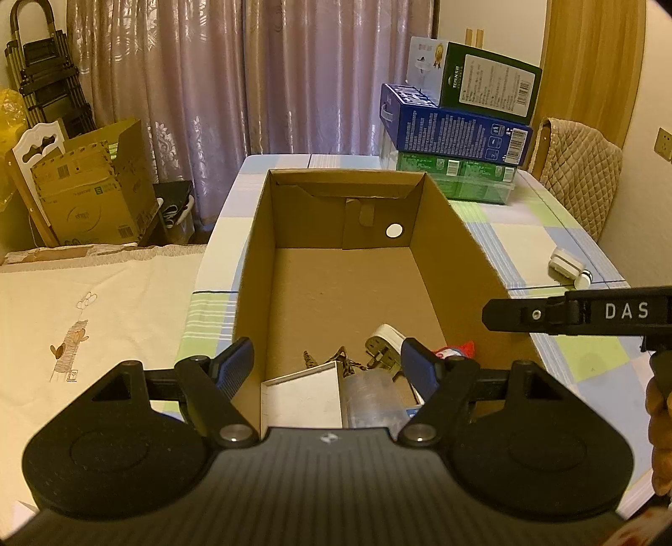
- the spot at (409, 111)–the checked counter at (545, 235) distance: 14.6 inches.
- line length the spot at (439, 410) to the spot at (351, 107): 60.9 inches.
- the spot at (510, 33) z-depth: 25.0 inches.
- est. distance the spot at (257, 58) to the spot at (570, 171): 50.5 inches.
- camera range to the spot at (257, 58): 44.6 inches.
